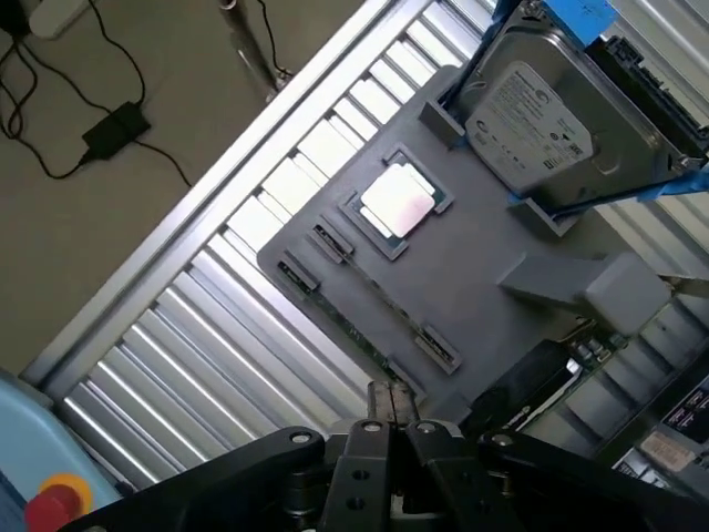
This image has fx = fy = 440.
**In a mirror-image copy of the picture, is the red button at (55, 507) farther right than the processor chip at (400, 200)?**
Yes.

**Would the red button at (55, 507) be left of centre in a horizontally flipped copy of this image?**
No.

